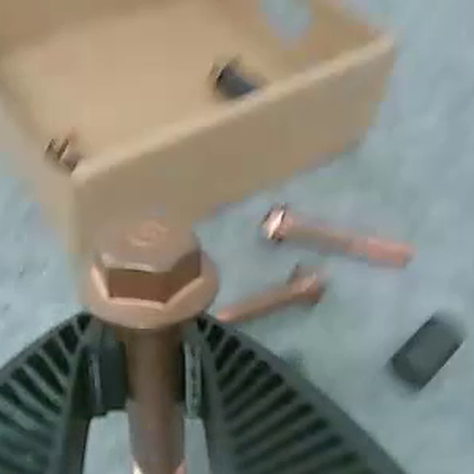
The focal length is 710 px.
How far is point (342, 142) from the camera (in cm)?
40.4
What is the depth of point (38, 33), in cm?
46.2
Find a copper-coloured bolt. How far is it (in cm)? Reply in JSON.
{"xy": [150, 277], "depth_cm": 11.1}
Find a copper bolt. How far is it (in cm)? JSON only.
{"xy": [280, 226], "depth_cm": 35.8}
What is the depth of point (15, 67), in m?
0.448
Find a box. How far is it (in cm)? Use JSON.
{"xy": [90, 32], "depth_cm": 47.6}
